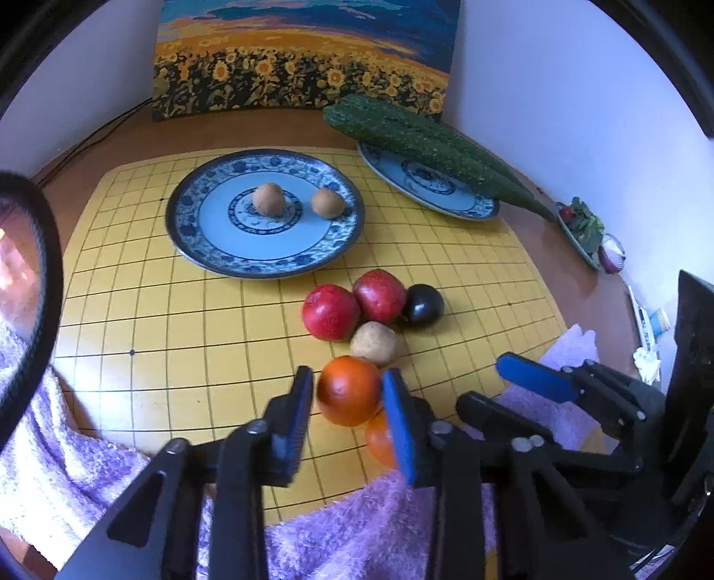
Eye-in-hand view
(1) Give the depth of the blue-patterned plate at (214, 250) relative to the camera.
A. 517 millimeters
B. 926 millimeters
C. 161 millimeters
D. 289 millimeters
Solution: C
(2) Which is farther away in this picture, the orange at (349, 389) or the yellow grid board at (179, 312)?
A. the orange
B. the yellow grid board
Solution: B
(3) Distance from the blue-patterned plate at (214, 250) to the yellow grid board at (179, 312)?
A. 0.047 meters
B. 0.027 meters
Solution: A
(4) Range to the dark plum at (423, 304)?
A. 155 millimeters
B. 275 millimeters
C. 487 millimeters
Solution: A
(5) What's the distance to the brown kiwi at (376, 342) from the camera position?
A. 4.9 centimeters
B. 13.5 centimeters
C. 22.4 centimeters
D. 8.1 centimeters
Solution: B
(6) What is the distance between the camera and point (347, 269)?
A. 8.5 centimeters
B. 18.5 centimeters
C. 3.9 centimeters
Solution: B
